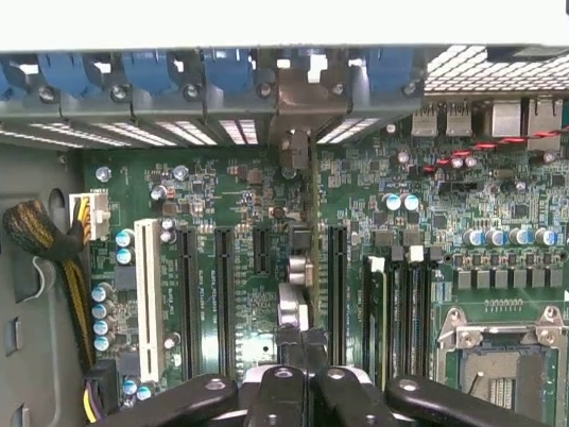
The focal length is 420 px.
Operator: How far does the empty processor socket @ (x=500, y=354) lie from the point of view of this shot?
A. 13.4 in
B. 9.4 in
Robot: B. 9.4 in
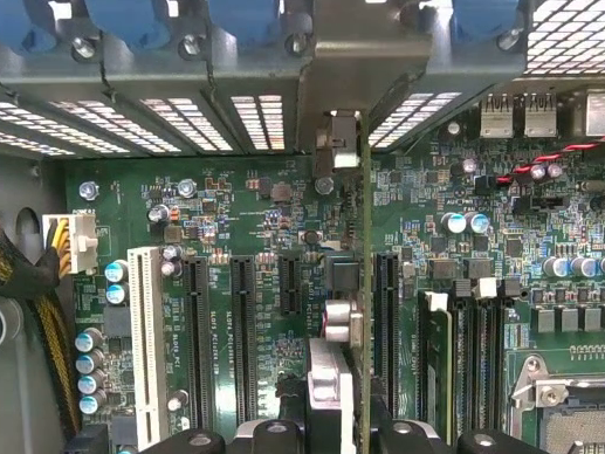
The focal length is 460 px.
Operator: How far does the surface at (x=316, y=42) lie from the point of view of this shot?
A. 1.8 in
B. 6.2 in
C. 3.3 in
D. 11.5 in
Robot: C. 3.3 in
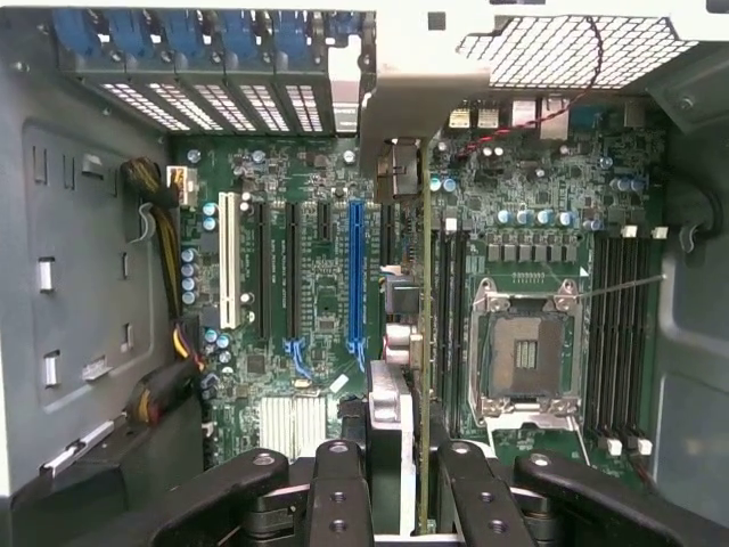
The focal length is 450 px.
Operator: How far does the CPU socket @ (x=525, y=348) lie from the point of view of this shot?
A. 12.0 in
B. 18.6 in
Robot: A. 12.0 in
